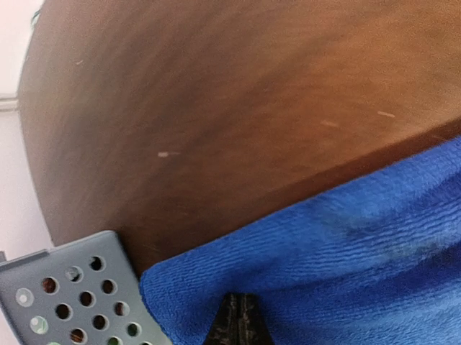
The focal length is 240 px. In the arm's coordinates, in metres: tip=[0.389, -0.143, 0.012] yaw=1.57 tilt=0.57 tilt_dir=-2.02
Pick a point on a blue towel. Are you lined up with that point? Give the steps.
Blue towel: pixel (356, 265)
Spot straight below the gripper: (243, 300)
Offset right in the image ≈ 0.042 m
Offset up in the image ≈ 0.032 m
Image right, in the arm's axes = (cos(yaw), sin(yaw)) = (cos(1.57), sin(1.57)) = (0.001, 1.000)
Image up, in the arm's axes = (-sin(yaw), cos(yaw)) = (-1.000, 0.001)
Move = offset right × image right + offset up × image up = 0.042 × (0.001, 1.000) + 0.032 × (-1.000, 0.001) = (-0.032, 0.042) m
Goal = tip + move = (0.389, -0.143) + (-0.032, 0.042) = (0.357, -0.101) m
Length of the move = √((-0.032)² + 0.042²) = 0.053 m
Lined up (within 0.02 m)? 0.053 ≥ 0.02, so no
